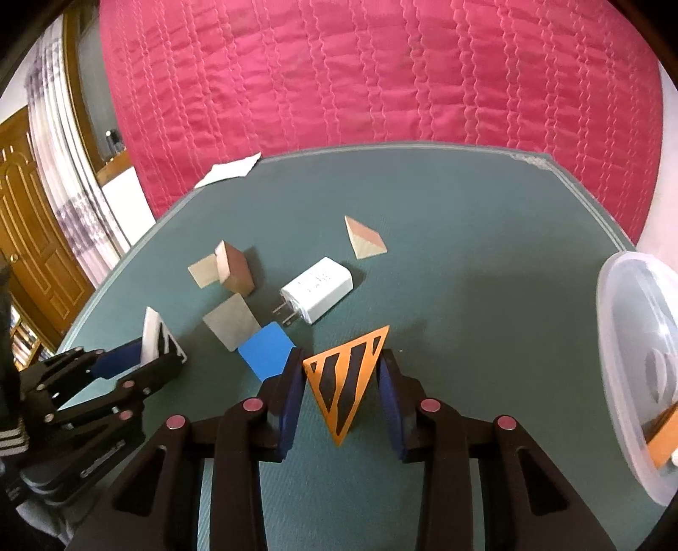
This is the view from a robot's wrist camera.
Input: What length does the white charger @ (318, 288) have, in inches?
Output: Maybe 2.2 inches.
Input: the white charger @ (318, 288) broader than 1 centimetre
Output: yes
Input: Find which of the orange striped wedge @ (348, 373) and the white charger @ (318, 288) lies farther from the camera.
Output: It would be the white charger.
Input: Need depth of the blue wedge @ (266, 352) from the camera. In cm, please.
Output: Close to 14.8 centimetres.
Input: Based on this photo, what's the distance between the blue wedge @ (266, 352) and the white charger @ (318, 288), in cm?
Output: About 5.4 centimetres apart.
